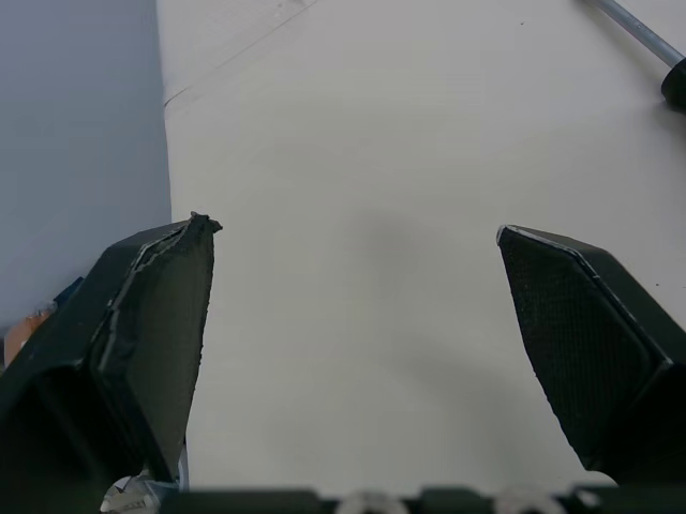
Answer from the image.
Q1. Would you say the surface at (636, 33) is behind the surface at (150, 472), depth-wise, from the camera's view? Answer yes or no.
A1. Yes.

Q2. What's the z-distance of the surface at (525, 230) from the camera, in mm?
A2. 91

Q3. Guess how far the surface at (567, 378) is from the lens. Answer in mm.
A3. 72

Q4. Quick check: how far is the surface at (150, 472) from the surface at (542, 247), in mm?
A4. 79

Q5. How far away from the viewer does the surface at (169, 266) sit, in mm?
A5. 70

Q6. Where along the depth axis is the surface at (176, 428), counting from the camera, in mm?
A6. 69

